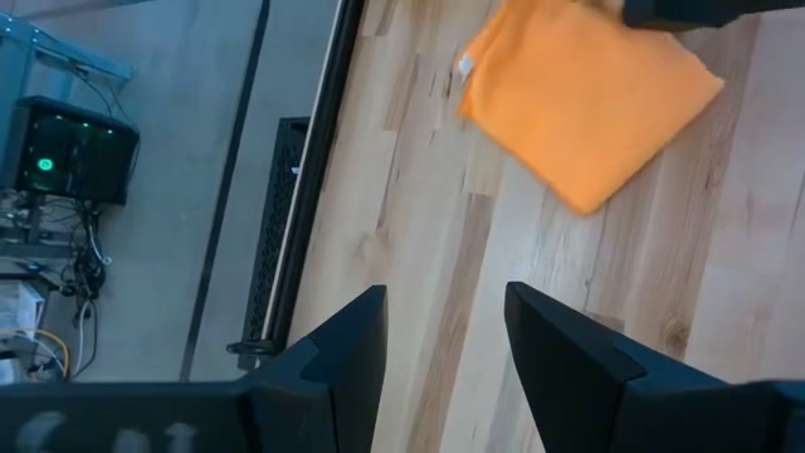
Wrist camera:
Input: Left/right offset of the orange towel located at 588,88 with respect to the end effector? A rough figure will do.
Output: 147 mm to the right
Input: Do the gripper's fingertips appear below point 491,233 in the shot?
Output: yes
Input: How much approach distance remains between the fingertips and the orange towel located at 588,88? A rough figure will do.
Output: about 277 mm
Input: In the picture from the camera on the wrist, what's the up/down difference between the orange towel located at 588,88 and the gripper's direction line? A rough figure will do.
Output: 52 mm up
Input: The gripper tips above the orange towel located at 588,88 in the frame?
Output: no
